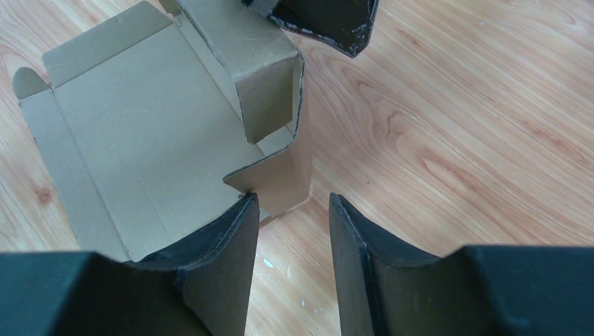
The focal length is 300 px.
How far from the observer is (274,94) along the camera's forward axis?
0.397ft

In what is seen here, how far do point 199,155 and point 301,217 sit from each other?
99mm

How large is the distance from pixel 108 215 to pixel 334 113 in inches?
8.02

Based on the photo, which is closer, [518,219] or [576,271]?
[576,271]

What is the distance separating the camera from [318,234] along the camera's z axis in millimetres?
230

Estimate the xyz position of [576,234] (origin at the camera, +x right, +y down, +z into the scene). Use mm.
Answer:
(209, 51, 220)

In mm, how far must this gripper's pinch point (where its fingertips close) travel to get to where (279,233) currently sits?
89

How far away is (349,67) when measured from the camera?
270mm

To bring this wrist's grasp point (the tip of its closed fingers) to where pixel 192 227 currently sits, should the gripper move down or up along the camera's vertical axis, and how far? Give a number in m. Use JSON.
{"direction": "down", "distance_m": 0.030}

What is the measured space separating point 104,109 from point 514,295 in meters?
0.31

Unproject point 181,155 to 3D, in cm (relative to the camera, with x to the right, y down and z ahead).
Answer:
(-9.4, -0.9, 25.2)

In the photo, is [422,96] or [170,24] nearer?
[422,96]

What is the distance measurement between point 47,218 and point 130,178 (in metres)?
0.07

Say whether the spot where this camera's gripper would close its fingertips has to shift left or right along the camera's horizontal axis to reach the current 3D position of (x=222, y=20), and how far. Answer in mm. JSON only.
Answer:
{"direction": "left", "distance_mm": 22}

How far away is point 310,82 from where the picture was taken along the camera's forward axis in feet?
0.88

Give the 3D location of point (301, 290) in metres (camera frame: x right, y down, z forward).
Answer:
(0.006, 0.091, 0.220)

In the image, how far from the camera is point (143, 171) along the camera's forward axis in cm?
24.9

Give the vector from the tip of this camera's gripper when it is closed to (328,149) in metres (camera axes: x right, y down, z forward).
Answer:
(0.034, -0.032, 0.100)

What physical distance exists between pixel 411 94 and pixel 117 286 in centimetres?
26.5

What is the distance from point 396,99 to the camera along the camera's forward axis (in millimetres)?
259

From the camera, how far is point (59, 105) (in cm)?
27.1

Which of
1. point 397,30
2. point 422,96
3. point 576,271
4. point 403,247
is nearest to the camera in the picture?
point 576,271

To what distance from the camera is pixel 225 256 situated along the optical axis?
8.3cm

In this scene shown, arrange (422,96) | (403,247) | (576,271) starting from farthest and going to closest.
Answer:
(422,96)
(403,247)
(576,271)

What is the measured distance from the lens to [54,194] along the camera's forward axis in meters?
0.25

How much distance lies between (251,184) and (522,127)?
23.6cm

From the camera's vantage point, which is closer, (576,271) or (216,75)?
(576,271)
